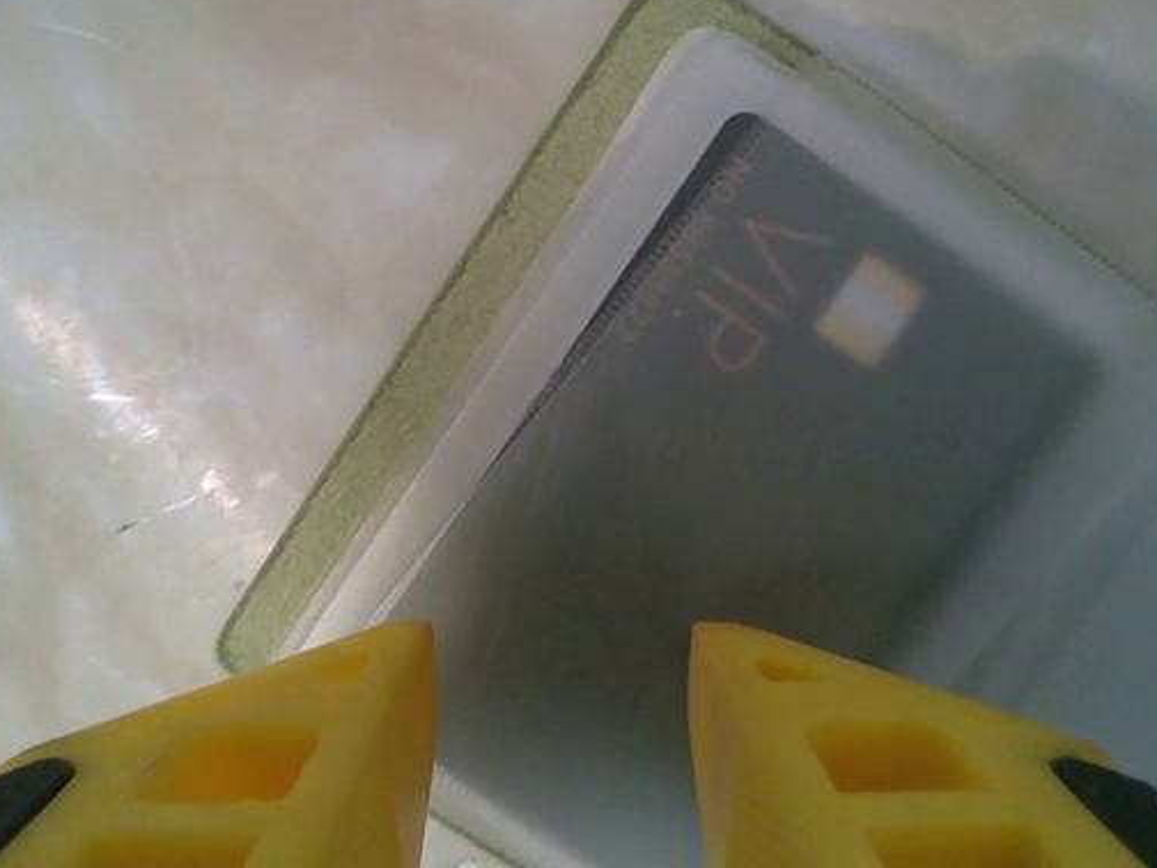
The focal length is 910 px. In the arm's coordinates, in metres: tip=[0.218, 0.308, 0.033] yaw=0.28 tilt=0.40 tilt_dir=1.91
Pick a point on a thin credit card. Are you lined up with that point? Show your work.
Thin credit card: at (802, 403)
Spot straight below the gripper: (568, 608)
Offset right in the picture ≈ 0.027 m
Offset up in the picture ≈ 0.026 m
Picture right, in the arm's axes = (cos(yaw), sin(yaw)) = (cos(0.28), sin(0.28)) = (0.961, 0.276)
Picture up, in the arm's axes = (-sin(yaw), cos(yaw)) = (-0.276, 0.961)
Move = offset right × picture right + offset up × picture up = 0.027 × (0.961, 0.276) + 0.026 × (-0.276, 0.961) = (0.019, 0.032) m
New position = tip + move = (0.218, 0.308) + (0.019, 0.032) = (0.237, 0.340) m
Distance to move = √(0.019² + 0.032²) = 0.037 m
Lined up (within 0.02 m)? 0.037 ≥ 0.02, so no
